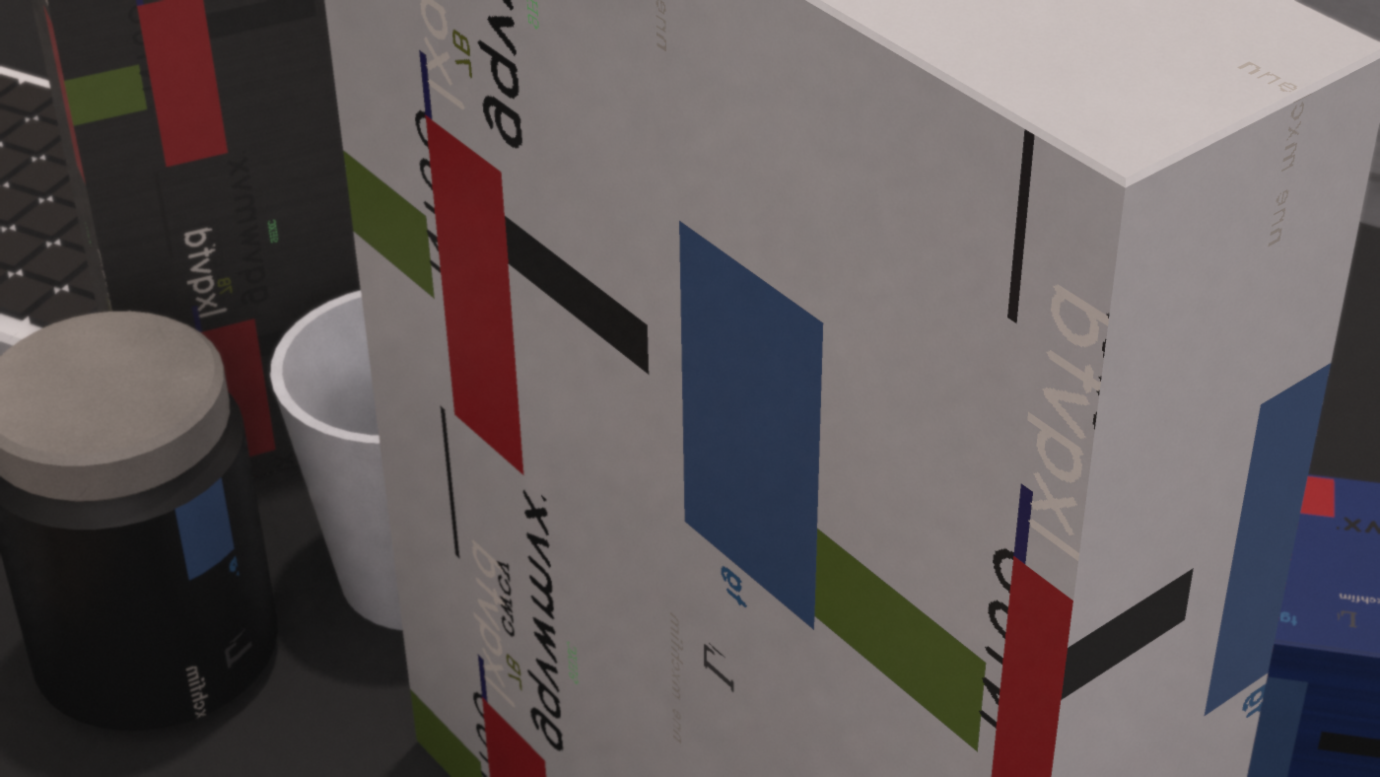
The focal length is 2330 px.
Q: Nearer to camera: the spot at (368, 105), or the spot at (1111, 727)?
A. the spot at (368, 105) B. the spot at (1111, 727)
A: B. the spot at (1111, 727)
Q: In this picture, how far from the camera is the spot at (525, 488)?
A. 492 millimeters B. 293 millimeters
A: A. 492 millimeters
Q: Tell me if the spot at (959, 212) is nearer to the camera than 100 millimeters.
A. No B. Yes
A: A. No
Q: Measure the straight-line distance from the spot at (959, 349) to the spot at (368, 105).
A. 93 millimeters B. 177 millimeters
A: B. 177 millimeters
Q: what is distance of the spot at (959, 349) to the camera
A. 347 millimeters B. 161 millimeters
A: A. 347 millimeters
